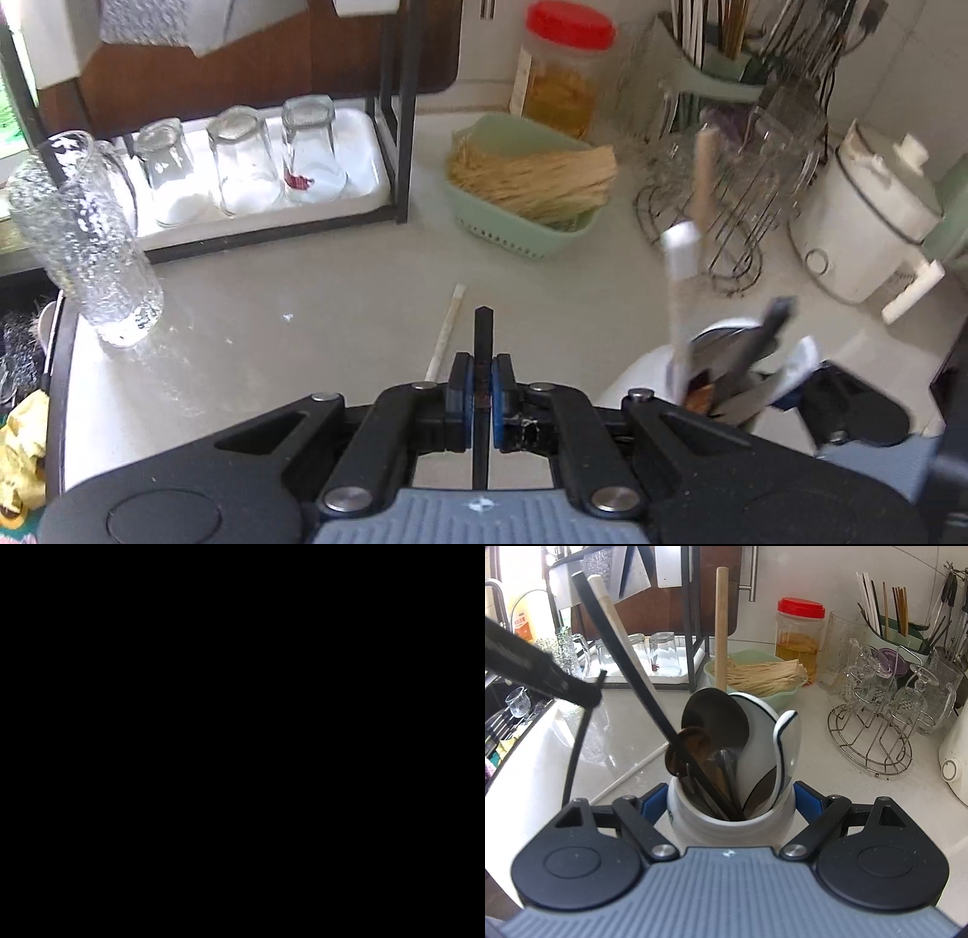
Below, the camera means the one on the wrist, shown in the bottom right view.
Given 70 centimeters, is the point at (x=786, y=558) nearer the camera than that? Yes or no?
Yes.
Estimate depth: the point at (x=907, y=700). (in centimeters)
About 28.2 centimeters.
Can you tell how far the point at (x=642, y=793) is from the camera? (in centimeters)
About 25.0 centimeters.
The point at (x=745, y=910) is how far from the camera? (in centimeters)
About 3.7 centimeters.
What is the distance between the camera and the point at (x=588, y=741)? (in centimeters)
About 30.9 centimeters.
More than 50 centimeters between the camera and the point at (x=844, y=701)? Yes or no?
No.
